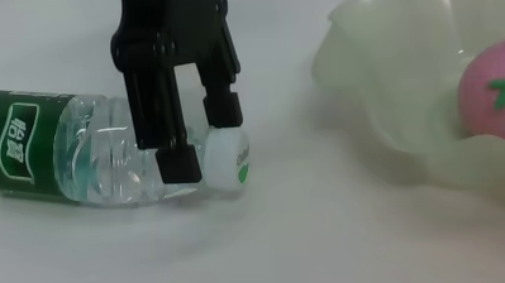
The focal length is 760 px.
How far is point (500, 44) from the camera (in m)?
0.404
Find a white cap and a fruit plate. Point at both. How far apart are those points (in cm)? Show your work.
White cap: at (227, 161), depth ≈ 39.0 cm
Fruit plate: at (401, 110), depth ≈ 45.5 cm
Difference in the image plane ≈ 11.2 cm
Depth difference = 45.5 − 39.0 = 6.5 cm
Distance = √(difference in the image plane² + depth difference²) = √(11.2² + 6.5²) = 12.9 cm
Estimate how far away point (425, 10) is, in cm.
48.6
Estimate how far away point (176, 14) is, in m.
0.322
